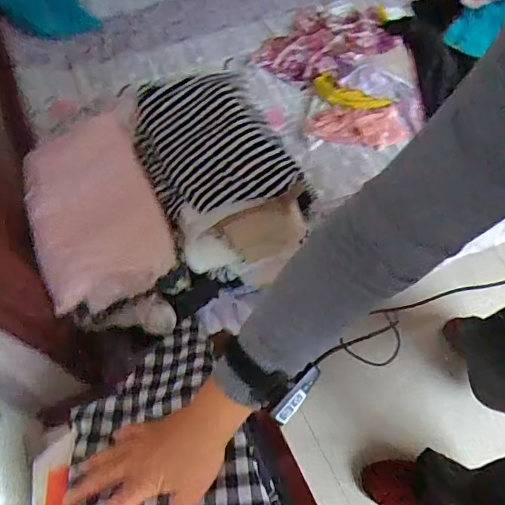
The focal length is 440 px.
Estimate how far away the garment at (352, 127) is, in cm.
102.9
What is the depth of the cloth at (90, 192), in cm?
71.1
